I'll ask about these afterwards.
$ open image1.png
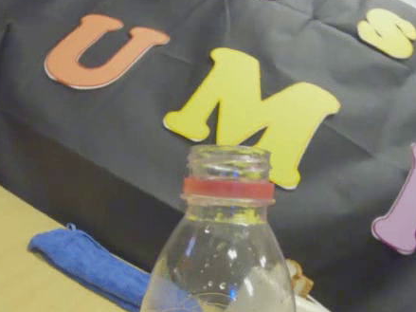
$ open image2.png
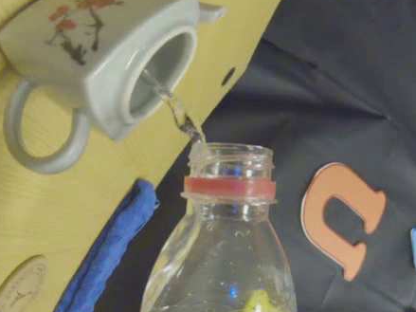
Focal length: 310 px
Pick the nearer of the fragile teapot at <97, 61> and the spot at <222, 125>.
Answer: The fragile teapot at <97, 61>.
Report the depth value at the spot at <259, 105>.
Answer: 91.8 centimeters.
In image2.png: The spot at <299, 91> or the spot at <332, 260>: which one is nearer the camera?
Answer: The spot at <332, 260>.
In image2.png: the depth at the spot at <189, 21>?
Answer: 10.2 centimeters.
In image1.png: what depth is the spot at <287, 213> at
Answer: 65.2 centimeters.
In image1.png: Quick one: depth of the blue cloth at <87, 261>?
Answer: 47.3 centimeters.
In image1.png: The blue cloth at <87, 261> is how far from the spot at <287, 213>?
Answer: 43.6 centimeters.
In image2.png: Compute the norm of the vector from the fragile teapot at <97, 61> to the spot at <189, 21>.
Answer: 4.3 centimeters.
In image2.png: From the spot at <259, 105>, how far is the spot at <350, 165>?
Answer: 35.5 centimeters.
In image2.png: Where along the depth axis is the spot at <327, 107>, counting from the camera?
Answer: 96.9 centimeters.
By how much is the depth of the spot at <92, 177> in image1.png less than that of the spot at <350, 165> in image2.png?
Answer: 20.2 centimeters.
